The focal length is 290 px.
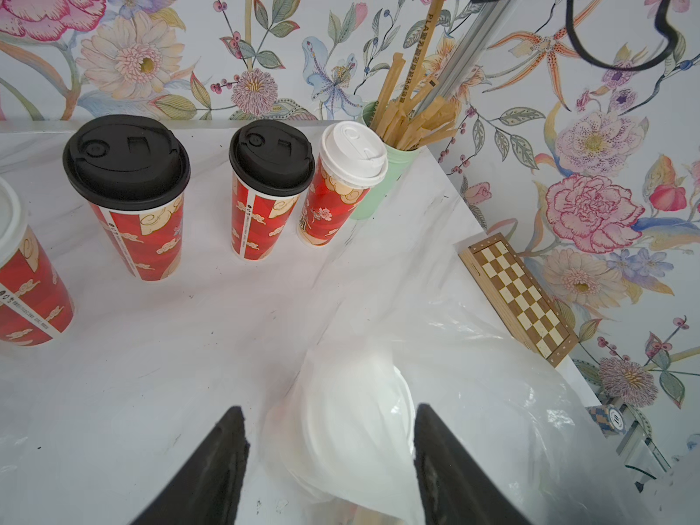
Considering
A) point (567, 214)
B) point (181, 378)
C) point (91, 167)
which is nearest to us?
point (91, 167)

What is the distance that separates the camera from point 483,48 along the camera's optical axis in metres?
0.669

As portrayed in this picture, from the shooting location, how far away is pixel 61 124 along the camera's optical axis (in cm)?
40.1

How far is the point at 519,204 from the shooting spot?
69.0 cm

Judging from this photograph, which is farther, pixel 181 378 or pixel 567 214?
pixel 567 214

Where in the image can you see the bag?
[483, 364]

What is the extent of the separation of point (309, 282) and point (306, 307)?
3.7 cm

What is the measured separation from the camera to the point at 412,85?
17.44 inches

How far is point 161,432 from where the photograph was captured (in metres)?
0.294

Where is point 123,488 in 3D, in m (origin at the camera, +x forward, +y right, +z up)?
(0.265, -0.212, -0.198)

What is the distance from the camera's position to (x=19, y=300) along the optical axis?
0.697 feet

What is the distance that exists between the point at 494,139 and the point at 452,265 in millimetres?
321

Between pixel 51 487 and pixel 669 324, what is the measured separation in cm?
86.7

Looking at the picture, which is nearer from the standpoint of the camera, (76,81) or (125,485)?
(125,485)

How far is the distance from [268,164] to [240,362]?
0.224m

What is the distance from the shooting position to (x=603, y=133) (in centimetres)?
55.2

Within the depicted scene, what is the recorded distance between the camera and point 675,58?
470 millimetres

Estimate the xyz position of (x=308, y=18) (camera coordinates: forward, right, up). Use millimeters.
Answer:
(484, -72, 385)
